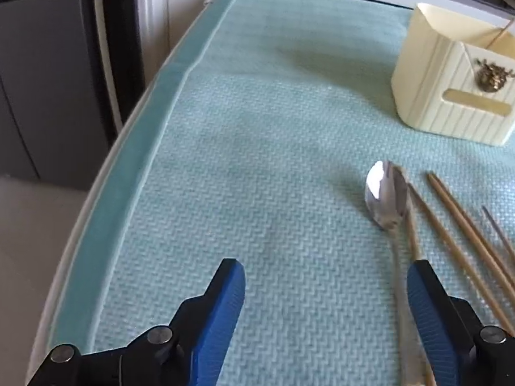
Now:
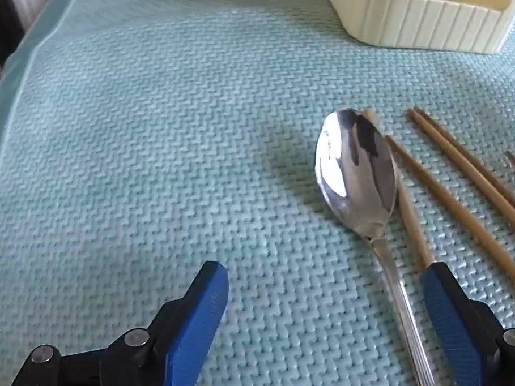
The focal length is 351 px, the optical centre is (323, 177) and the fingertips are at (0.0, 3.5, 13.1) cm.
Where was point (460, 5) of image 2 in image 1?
[475, 110]
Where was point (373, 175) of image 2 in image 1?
[395, 194]
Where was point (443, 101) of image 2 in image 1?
[450, 171]
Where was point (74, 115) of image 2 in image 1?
[219, 125]
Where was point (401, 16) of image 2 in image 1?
[434, 113]
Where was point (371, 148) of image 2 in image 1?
[397, 181]
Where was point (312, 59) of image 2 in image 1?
[374, 130]
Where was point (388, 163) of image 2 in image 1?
[406, 193]
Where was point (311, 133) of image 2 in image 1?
[365, 172]
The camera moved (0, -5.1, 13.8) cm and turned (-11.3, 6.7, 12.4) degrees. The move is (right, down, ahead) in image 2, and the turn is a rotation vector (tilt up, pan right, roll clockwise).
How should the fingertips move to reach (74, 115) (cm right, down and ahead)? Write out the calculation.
Same point in image 1: (219, 125)
Lens distortion: too large to triangulate
Depth ~ 18.7 cm
Right of the camera ~ -16.5 cm
Down from the camera ~ -4.1 cm
Offset = (right, down, depth) - fingertips = (-16.5, -4.1, 18.7) - (0.0, 3.5, 13.1) = (-16.5, -7.6, 5.6) cm
Would the fingertips close on that exact spot? no
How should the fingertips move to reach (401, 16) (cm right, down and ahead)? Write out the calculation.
Same point in image 1: (434, 113)
Lens distortion: significant, but it mostly cancels in the depth
Corrected for the turn = (434, 113) rotated by (11.3, -6.7, -12.4) degrees = (372, 22)
Parallax in x = 372 - 401 = -29 px
Pixels from centre = 372 - 323 = 49 px
Depth = (focal length * move right - pixels from centre * move ahead) / parallax = (351 * 0 - 49 * 13.8) / (-29) = (0 - 676.2) / (-29) = -676.2 / (-29) = 23.3 cm
Right of the camera ~ 5.7 cm
Down from the camera ~ -11.8 cm
Offset = (right, down, depth) - fingertips = (5.7, -11.8, 23.3) - (0.0, 3.5, 13.1) = (5.7, -15.3, 10.2) cm
Would the fingertips close on that exact spot? no
